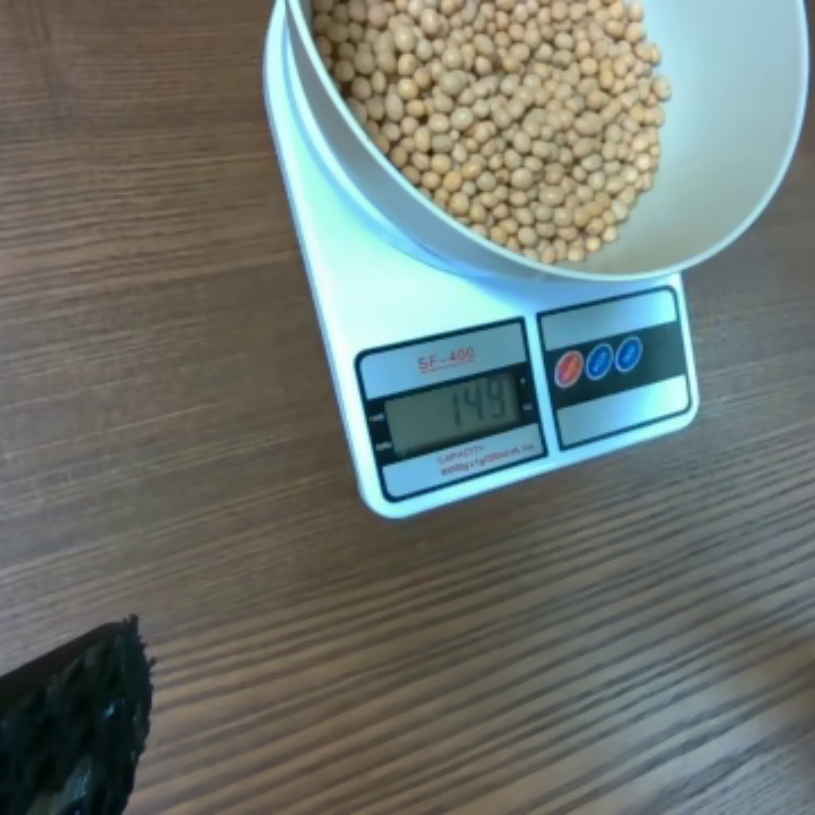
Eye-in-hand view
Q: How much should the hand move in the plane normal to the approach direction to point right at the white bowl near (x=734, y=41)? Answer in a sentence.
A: It's 3.1 in to the right and 3.0 in up.
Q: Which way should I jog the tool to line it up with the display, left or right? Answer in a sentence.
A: It's left for the display.
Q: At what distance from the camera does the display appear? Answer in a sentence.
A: That's 10.6 in.
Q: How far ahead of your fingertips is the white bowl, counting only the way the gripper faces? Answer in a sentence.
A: It's 8.5 in.
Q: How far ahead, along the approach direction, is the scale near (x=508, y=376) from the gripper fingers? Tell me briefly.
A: Something like 7.3 in.
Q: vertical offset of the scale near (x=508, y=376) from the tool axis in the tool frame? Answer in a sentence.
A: The gripper's vertical error to the scale near (x=508, y=376), expressed in its own frame, is 1.6 in down.
